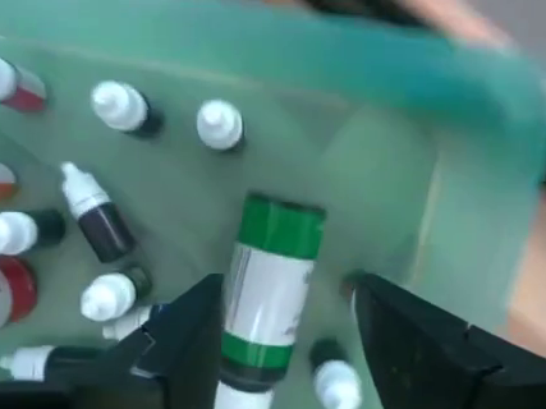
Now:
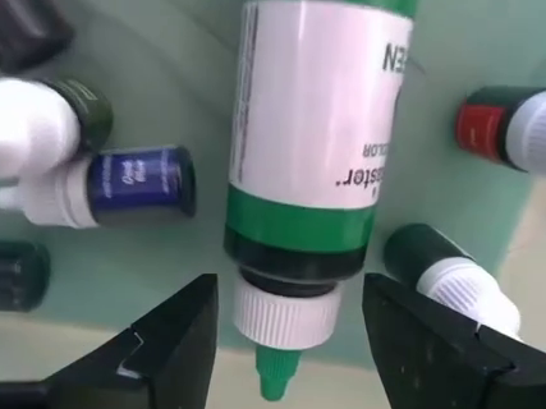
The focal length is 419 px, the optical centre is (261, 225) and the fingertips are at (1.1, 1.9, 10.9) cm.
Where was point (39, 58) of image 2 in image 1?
[118, 256]
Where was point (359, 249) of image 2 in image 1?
[285, 367]
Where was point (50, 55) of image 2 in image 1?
[123, 254]
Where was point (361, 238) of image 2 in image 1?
[286, 361]
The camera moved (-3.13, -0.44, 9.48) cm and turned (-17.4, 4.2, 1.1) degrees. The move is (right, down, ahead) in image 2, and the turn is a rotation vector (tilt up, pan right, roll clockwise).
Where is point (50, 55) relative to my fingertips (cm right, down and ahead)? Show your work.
Same point in image 1: (123, 254)
Lens distortion: small
Without the rotation = (123, 254) rotated by (17.4, -4.2, -1.1) degrees = (83, 127)
Disparity in y = 127 - 55 = 72 px
Pixels from centre = 127 - 225 = -98 px
Depth = (focal length * move down - pixels from centre * move ahead) / disparity = (419 * (-0.44) - (-98) * 9.48) / 72 = (-184.36 - (-929.04)) / 72 = 744.68 / 72 = 10.3 cm
Right of the camera = (x - centre x) * depth / focal length = (50 - 261) * 10.3 / 419 = -5.2 cm
Down from the camera = (y - centre y) * depth / focal length = (55 - 225) * 10.3 / 419 = -4.2 cm
Offset = (right, down, depth) - fingertips = (-5.2, -4.2, 10.3) - (1.1, 1.9, 10.9) = (-6.3, -6.1, -0.6) cm
Between the fingers? no
